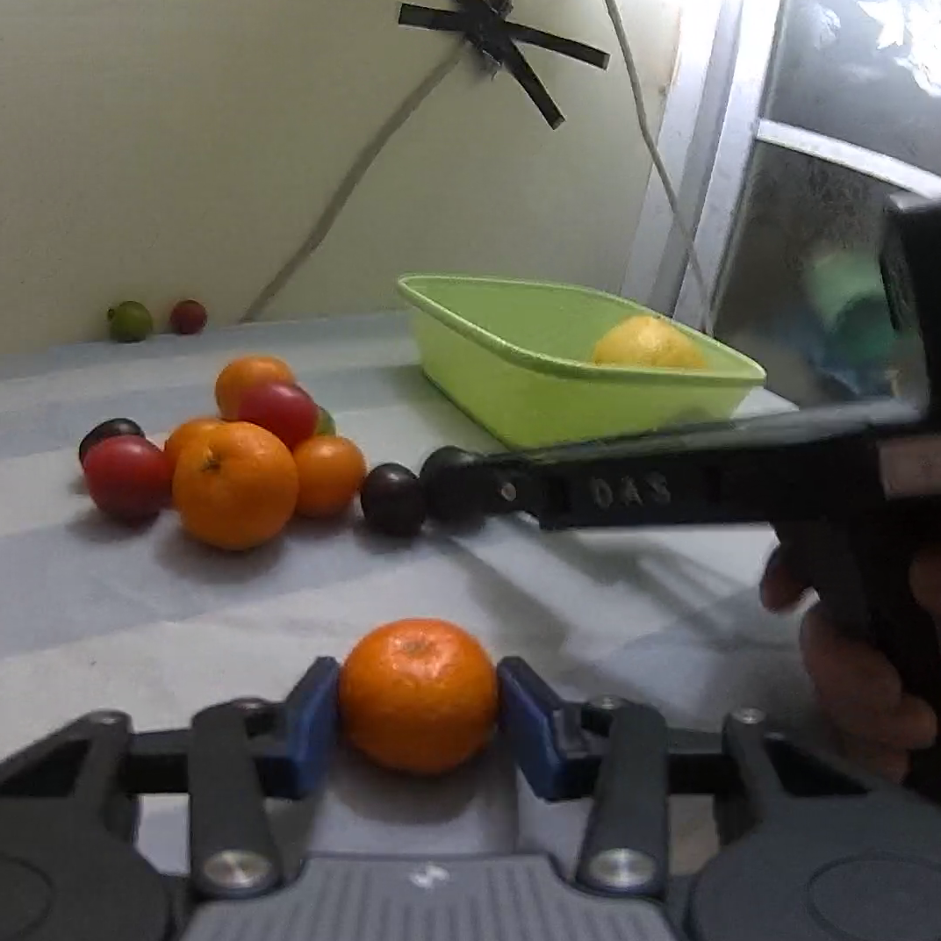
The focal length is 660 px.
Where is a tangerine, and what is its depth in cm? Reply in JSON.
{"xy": [420, 696], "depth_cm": 12.7}
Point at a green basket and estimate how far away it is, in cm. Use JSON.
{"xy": [502, 348], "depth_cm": 27.3}
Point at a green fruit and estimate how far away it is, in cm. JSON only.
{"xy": [132, 324], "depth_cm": 40.9}
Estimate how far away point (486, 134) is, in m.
0.504
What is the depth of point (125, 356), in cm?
37.5
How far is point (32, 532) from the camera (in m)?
0.209
